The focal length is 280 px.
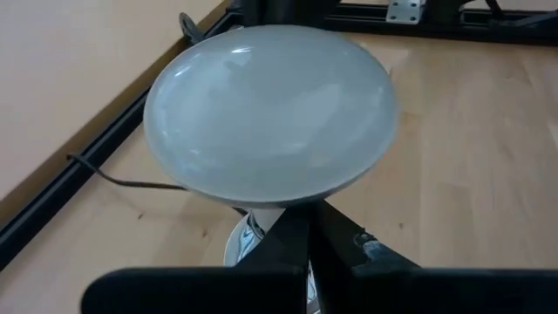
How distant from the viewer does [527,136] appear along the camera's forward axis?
0.291 metres

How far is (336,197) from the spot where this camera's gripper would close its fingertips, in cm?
15.9

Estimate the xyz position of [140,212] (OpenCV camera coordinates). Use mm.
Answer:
(-134, 50, 268)

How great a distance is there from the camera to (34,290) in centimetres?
22.8

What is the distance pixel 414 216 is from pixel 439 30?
1.062 ft

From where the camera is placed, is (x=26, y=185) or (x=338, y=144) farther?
(x=26, y=185)

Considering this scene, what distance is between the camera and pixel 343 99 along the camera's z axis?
102mm

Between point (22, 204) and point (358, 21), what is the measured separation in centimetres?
50.3

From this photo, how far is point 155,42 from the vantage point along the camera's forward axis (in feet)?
1.588

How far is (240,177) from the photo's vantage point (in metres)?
0.090

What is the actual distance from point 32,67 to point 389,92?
0.589 metres

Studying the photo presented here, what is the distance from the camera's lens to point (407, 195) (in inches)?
10.16

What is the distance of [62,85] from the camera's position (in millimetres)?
420

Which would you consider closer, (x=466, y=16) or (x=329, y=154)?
(x=329, y=154)

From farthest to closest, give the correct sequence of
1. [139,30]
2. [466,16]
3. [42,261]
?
[139,30] > [466,16] > [42,261]

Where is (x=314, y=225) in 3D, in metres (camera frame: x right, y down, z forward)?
(0.010, 0.020, 0.085)

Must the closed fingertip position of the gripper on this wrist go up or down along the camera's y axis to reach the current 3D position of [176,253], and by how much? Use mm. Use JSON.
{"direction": "down", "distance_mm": 61}

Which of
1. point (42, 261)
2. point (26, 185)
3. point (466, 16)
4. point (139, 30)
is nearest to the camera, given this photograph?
point (42, 261)

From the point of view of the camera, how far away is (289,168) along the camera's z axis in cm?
9.0

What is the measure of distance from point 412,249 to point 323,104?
180 mm

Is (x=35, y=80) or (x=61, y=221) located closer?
(x=61, y=221)

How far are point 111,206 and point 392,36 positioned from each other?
45.1cm

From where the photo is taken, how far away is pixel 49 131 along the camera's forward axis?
1.152ft

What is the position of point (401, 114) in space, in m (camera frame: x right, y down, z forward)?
(0.140, -0.052, 0.328)

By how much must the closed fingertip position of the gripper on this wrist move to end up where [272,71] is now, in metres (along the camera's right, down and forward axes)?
(-0.013, -0.054, 0.001)

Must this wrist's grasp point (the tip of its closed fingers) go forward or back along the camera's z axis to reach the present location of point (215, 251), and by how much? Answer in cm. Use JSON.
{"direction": "forward", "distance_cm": 12.8}

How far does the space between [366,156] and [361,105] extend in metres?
0.021
